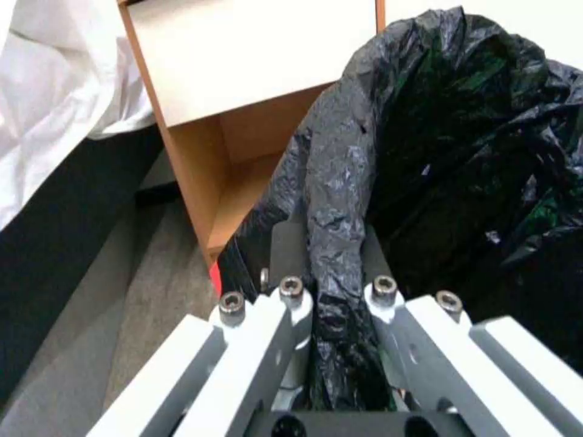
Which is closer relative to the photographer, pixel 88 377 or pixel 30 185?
pixel 30 185

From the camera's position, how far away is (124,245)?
2.299 ft

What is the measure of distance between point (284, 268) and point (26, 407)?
15.26 inches

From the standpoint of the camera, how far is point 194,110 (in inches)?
19.47

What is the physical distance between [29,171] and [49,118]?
45mm

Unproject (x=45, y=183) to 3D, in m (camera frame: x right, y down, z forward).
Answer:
(-0.292, -0.031, 0.347)

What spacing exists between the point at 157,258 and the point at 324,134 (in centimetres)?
69.6

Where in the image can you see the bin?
(462, 151)

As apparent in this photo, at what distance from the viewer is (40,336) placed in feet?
1.101

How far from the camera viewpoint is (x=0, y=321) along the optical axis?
29.0 cm

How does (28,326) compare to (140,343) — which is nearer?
(28,326)

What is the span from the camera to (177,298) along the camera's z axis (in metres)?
0.624

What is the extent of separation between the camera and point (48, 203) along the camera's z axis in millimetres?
352

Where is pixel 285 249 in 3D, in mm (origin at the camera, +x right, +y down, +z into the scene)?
(-2, 9, 112)

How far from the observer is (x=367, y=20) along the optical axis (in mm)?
441

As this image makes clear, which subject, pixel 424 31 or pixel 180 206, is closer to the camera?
pixel 424 31

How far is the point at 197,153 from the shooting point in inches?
24.47

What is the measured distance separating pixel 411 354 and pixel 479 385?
0.022 m
